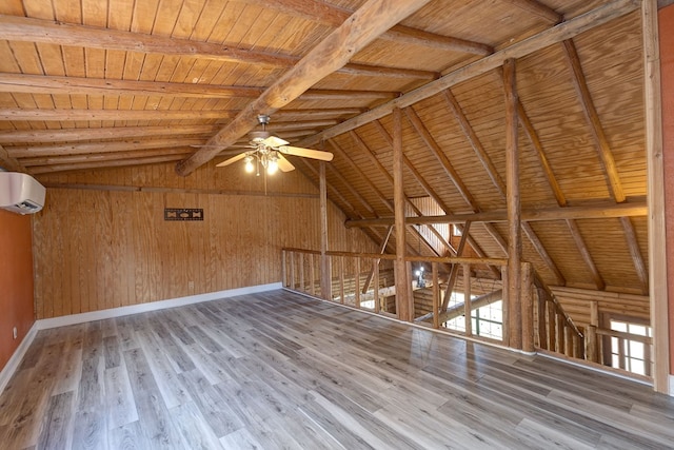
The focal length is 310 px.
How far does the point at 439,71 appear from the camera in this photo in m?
3.93

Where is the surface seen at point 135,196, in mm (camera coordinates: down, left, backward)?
(-504, 3574, -5484)

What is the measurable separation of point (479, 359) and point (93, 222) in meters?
5.96

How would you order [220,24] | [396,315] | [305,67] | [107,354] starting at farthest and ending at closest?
[396,315] > [107,354] > [305,67] > [220,24]

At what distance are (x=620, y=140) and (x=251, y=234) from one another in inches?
246

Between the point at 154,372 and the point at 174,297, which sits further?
the point at 174,297

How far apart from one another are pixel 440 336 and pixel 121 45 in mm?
4100

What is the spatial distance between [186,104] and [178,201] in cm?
317

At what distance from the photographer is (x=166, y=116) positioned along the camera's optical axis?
3236 millimetres

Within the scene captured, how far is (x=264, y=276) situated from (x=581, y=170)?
19.7ft

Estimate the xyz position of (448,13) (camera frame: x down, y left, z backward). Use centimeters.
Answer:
(-179, -94, -262)

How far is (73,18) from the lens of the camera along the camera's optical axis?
5.90 feet

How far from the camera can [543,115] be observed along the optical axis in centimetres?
389

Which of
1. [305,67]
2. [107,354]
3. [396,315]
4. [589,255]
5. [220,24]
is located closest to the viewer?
[220,24]

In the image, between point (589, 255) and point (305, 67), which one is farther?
point (589, 255)

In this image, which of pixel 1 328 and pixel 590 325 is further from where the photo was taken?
pixel 590 325

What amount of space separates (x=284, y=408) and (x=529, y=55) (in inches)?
168

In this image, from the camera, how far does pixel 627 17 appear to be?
2.77m

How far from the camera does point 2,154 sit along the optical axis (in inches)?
128

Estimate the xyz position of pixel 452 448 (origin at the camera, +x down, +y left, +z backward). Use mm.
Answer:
(1402, -724, -1943)

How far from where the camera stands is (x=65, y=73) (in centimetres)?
226

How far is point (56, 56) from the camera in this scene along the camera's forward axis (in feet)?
6.79

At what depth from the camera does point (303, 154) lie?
11.2 feet
